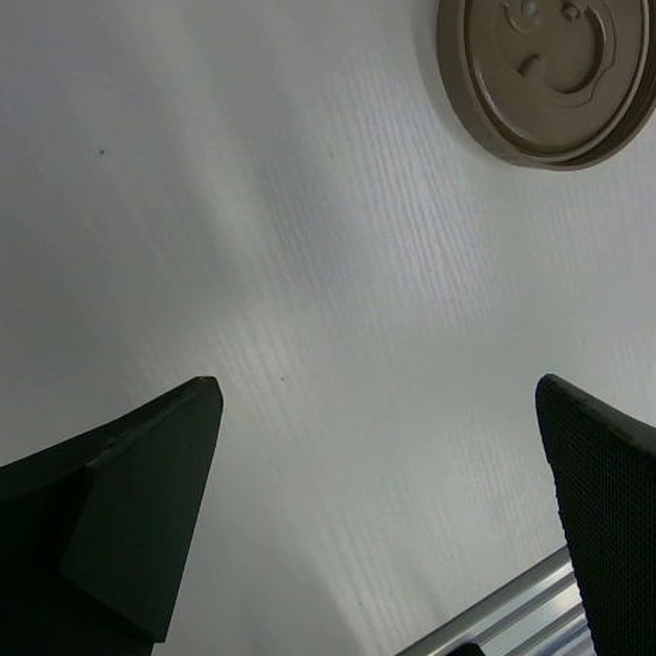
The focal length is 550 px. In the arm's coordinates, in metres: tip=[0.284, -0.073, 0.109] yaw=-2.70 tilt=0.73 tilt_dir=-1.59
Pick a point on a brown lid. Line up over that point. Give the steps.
Brown lid: at (554, 66)
Where the gripper would land: (295, 318)
Offset right in the picture: about 0.121 m
Offset up in the picture: about 0.106 m
Picture right, in the arm's axes = (cos(yaw), sin(yaw)) = (cos(-2.70), sin(-2.70)) = (-0.904, -0.427)
Picture up, in the arm's axes = (-sin(yaw), cos(yaw)) = (0.427, -0.904)
Move = offset right * picture right + offset up * picture up = 0.121 * (-0.904, -0.427) + 0.106 * (0.427, -0.904) = (-0.064, -0.147) m
Goal = tip + move = (0.284, -0.073) + (-0.064, -0.147) = (0.220, -0.220) m
Distance to move = sqrt((-0.064)^2 + (-0.147)^2) = 0.160 m
Lined up before moving (within 0.02 m)? 0.160 >= 0.02, so no
